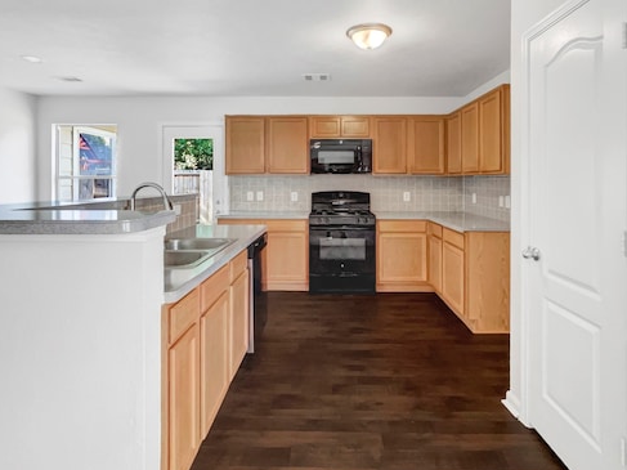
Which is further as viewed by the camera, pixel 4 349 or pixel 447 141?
pixel 447 141

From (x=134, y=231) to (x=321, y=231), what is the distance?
4.35 metres

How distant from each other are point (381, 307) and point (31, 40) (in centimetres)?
382

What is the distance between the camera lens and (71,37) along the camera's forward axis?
401 cm

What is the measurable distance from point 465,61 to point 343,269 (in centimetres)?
252

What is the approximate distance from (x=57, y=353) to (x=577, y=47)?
2.11m

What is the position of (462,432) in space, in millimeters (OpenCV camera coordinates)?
(717, 945, 2325)

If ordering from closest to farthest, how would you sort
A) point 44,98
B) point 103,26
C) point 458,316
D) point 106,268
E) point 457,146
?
point 106,268, point 103,26, point 458,316, point 457,146, point 44,98

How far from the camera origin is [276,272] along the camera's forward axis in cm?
585

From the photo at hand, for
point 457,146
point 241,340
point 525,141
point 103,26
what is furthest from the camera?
point 457,146

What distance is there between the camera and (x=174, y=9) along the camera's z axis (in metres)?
3.36

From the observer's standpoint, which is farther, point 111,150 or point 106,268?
point 111,150

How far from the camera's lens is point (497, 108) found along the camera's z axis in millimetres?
4121

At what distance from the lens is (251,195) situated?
6.38m

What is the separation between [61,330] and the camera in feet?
4.70

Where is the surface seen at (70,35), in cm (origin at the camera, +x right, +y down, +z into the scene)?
(-185, -152, 395)

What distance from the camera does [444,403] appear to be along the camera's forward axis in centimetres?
265

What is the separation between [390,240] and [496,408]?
3.28 metres

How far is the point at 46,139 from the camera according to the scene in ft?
21.0

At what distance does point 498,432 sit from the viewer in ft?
7.61

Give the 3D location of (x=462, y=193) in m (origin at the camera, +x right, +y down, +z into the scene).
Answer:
(1.89, -0.52, 6.25)

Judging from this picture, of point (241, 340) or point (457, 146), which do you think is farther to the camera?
point (457, 146)

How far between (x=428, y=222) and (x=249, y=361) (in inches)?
121
